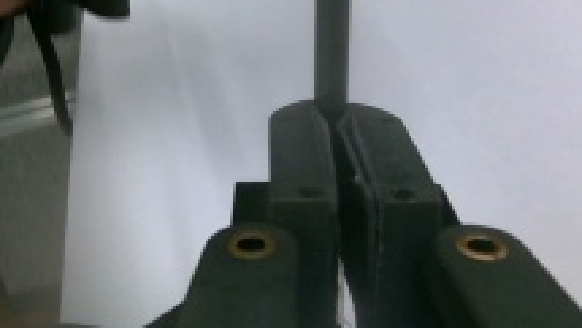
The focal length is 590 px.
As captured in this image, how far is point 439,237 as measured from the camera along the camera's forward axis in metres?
0.07

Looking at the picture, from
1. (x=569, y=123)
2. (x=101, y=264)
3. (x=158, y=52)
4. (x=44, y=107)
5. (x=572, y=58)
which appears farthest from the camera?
(x=44, y=107)

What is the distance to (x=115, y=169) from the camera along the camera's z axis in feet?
1.14

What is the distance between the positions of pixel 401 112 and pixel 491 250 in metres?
0.29

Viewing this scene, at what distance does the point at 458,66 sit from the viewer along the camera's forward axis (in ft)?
1.23

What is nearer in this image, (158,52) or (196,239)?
(196,239)

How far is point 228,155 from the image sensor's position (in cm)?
34.5

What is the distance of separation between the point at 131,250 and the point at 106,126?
3.91 inches

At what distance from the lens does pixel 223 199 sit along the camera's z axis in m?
0.33

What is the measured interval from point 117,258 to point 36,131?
1.19 metres

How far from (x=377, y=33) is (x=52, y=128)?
1.16 meters

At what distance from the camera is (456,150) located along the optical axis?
0.33 meters

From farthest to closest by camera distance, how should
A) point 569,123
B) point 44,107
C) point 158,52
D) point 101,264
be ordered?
1. point 44,107
2. point 158,52
3. point 569,123
4. point 101,264

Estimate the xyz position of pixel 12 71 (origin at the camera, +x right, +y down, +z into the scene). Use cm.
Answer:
(-74.7, -24.6, 153.8)

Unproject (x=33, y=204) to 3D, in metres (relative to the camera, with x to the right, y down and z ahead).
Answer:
(-0.541, 0.084, 1.231)

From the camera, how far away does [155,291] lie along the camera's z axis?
0.29 meters

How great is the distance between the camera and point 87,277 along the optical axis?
0.30 metres

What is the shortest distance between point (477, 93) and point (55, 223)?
1.03m

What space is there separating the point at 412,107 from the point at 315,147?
0.28m

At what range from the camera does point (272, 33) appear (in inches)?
16.37

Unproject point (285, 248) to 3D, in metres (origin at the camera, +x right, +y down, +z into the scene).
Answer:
(-0.001, 0.010, 0.071)

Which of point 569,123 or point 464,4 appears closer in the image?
point 569,123

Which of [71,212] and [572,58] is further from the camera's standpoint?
[572,58]
